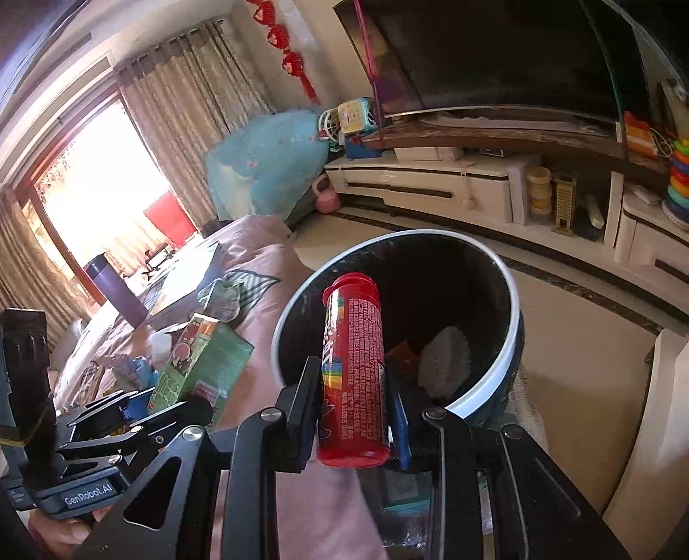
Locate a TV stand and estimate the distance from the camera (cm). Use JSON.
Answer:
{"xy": [474, 185], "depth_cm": 78.9}

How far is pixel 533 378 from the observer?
1.681 feet

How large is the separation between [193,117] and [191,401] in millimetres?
2455

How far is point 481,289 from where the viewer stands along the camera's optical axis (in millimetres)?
213

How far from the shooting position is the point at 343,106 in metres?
1.163

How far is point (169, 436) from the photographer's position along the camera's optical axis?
3.72 inches

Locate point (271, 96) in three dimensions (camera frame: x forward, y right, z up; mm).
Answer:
(1811, -693, 1784)

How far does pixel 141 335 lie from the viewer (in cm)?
41.5

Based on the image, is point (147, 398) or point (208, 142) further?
point (208, 142)

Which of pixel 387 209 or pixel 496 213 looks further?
pixel 387 209

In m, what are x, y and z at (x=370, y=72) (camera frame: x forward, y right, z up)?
(0.799, 0.088, 0.912)

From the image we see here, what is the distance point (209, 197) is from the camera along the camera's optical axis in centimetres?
196.6

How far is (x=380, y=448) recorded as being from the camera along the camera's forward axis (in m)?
0.084

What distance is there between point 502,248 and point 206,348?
0.999 meters

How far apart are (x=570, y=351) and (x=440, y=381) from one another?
54.1 cm

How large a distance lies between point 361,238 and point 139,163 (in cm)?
281.0

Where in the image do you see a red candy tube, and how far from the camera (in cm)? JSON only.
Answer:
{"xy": [353, 371], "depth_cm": 9.7}

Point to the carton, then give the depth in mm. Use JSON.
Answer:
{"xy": [203, 366], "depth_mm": 128}

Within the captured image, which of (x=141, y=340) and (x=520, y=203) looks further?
(x=520, y=203)

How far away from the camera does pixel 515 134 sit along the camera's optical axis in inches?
22.24
